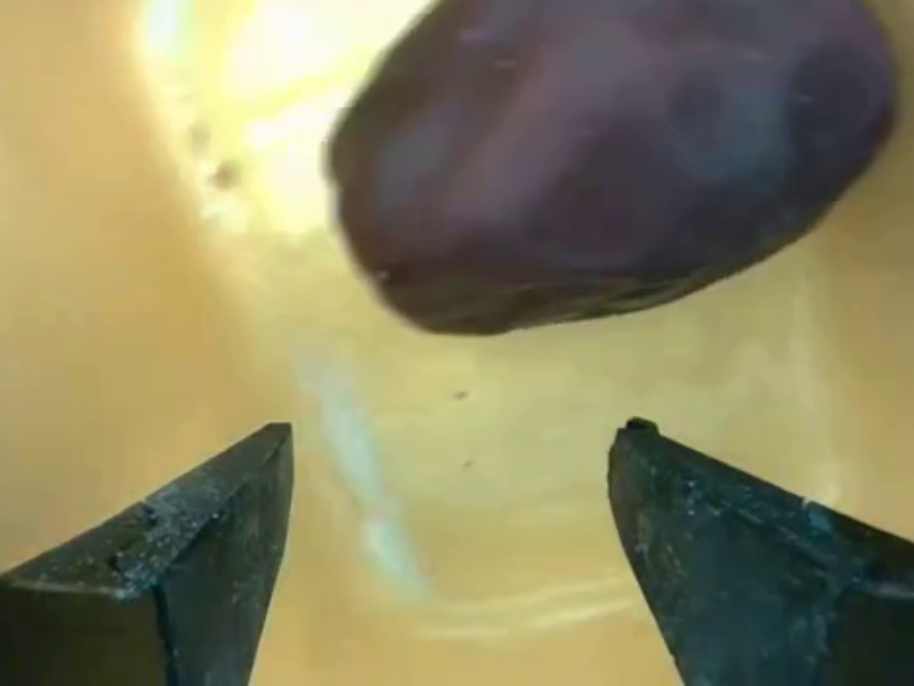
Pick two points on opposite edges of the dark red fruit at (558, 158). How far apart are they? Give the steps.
True size ≈ 7.9 cm
Opposite edges: (331, 158), (872, 158)
Size in the image = 872 - 331 = 541 px
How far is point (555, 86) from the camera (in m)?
0.081
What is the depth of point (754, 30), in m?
0.079
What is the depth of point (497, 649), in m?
0.156
